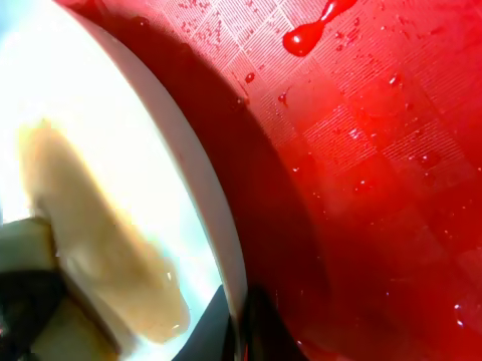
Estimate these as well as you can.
If the image were rotated 180 degrees, which side would the smeared plate at <124, 126> be on, right or left?
[A] right [B] left

[A] right

If the red tray at <405, 150> slid sideways at a constant speed, which way, right or left, would get it out of the photo later?
[A] right [B] left

[B] left

